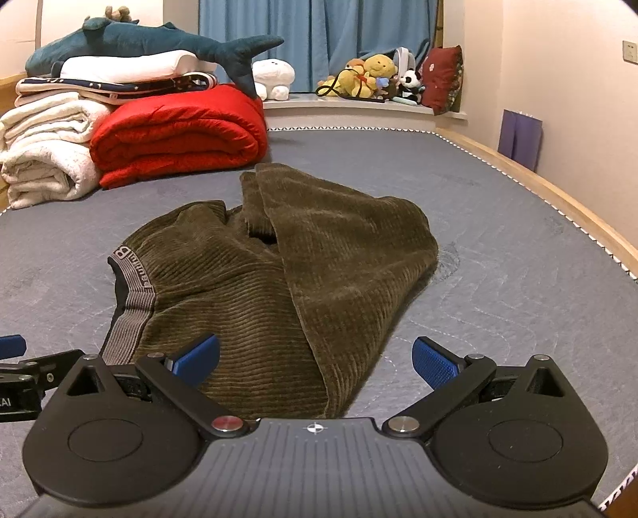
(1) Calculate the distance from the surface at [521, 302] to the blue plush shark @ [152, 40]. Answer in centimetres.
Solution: ~134.1 centimetres
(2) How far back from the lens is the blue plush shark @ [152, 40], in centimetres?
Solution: 71.4 centimetres, roughly.
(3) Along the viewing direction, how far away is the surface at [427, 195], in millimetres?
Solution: Somewhere near 725 millimetres.
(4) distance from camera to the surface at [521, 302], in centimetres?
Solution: Depth: 40.1 centimetres.
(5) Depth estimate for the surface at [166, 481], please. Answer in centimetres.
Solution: Maybe 3.8 centimetres.
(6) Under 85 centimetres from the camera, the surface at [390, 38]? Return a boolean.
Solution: false
